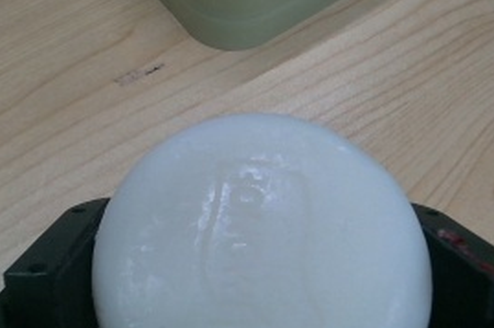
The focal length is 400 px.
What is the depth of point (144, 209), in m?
0.073
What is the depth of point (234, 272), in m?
0.068
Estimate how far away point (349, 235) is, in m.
0.070
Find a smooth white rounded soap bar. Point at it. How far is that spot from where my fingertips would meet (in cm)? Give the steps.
Where the fingertips would meet: at (243, 228), depth ≈ 11.4 cm
Smooth white rounded soap bar: at (261, 270), depth ≈ 6.8 cm
Ahead = object depth - fingertip depth = 6.8 - 11.4 = -4.6 cm
Right of the fingertips ≈ -0.1 cm
Down from the fingertips ≈ 0.4 cm
Straight-line distance = √(ahead² + right² + down²) = √((-4.6)² + (-0.1)² + 0.4²) = 4.6 cm
